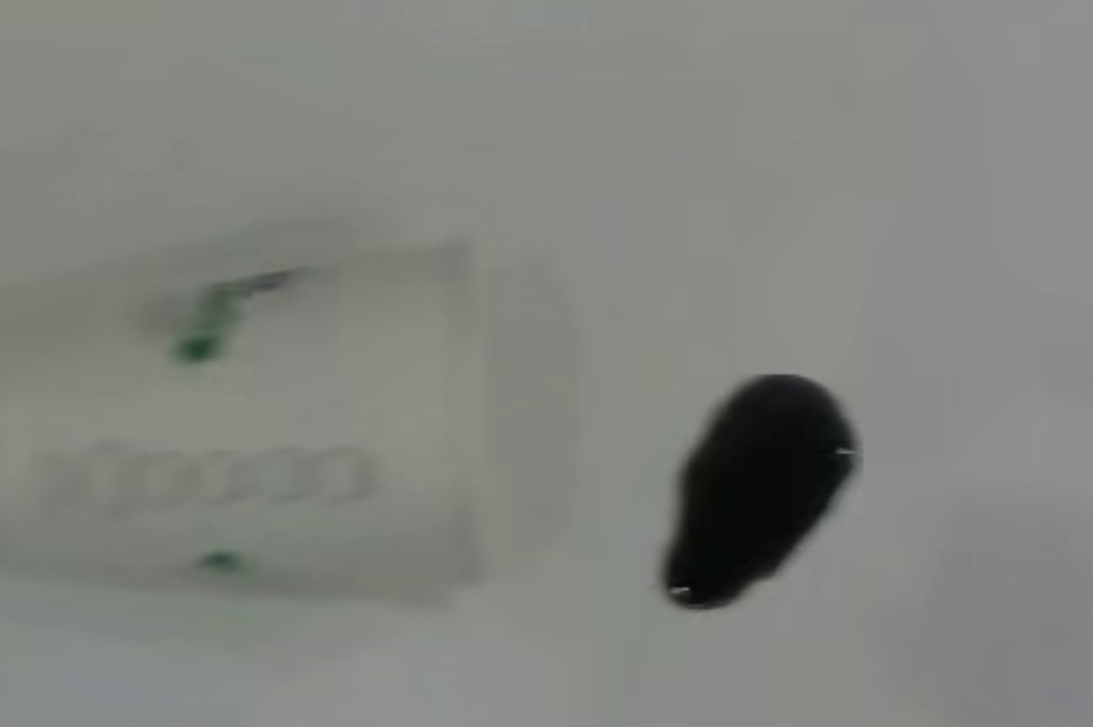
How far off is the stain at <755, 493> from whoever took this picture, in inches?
Roughly 18 inches
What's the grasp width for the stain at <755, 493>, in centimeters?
Roughly 4 centimeters
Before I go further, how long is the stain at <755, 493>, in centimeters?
Roughly 7 centimeters
